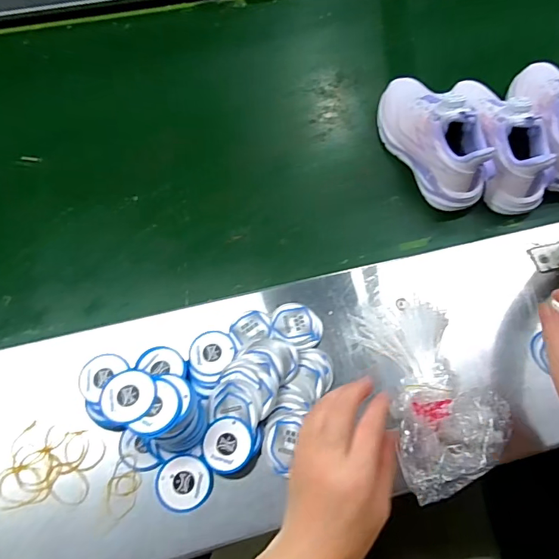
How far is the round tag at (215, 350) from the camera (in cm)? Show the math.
Endpoints: (189, 352), (236, 352)
Actual span: about 4.9 cm
Span in the image = 236 - 189 = 47 px
Focal length: about 450 px
Depth = focal length * actual span / span in the image = 450 * 4.9 / 47 = 46.9 cm
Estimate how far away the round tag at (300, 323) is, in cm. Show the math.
Endpoints: (270, 326), (323, 326)
Actual span: about 5.7 cm
Span in the image = 323 - 270 = 53 px
Depth = focal length * actual span / span in the image = 450 * 5.7 / 53 = 48.4 cm
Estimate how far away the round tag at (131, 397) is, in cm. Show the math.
Endpoints: (100, 397), (155, 397)
Actual span: about 4.9 cm
Span in the image = 155 - 100 = 55 px
Depth = focal length * actual span / span in the image = 450 * 4.9 / 55 = 40.1 cm
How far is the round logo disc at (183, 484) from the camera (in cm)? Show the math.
Endpoints: (154, 483), (213, 483)
Actual span: about 5.5 cm
Span in the image = 213 - 154 = 59 px
Depth = focal length * actual span / span in the image = 450 * 5.5 / 59 = 41.9 cm
